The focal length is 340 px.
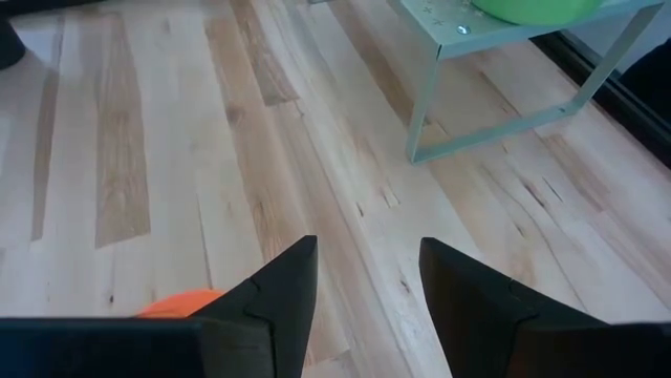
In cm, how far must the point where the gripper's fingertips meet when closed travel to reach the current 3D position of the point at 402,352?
17.3

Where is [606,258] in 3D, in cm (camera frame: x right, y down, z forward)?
(22.9, 5.6, 28.6)

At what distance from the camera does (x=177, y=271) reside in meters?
0.28

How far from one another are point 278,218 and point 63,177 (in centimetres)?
21.8

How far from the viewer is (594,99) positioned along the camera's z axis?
1.270 feet

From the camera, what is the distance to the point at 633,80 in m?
0.38

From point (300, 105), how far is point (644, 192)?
1.160ft

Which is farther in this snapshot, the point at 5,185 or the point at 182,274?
the point at 5,185

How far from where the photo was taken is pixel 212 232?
29.8 centimetres

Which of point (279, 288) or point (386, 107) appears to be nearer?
point (279, 288)

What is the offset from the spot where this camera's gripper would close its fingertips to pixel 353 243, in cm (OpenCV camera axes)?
(0.4, 2.5, 18.4)

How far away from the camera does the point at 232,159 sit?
340 mm

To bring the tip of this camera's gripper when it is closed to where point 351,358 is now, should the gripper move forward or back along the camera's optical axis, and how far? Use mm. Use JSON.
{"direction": "forward", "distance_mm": 136}

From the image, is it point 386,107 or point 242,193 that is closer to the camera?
point 242,193

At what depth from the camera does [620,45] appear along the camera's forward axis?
1.036 ft

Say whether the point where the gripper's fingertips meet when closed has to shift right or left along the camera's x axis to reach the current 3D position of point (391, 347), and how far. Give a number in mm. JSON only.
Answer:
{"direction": "right", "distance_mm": 30}

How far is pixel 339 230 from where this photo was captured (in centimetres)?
29.9

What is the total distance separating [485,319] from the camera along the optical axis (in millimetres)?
68

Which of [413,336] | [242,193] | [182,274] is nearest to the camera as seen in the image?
[413,336]

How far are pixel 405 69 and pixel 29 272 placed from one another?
0.42 m

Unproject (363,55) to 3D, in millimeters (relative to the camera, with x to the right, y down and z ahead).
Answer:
(33, -173, 428)

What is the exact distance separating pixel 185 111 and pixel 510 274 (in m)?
0.36

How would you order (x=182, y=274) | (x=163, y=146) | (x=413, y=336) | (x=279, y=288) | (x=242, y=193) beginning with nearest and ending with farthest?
(x=279, y=288) < (x=413, y=336) < (x=182, y=274) < (x=242, y=193) < (x=163, y=146)

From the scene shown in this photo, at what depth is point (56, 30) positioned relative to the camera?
45.1cm

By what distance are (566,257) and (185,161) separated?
0.36 metres

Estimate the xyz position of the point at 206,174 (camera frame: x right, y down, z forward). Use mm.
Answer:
(-127, -17, 330)

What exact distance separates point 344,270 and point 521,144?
23.0cm
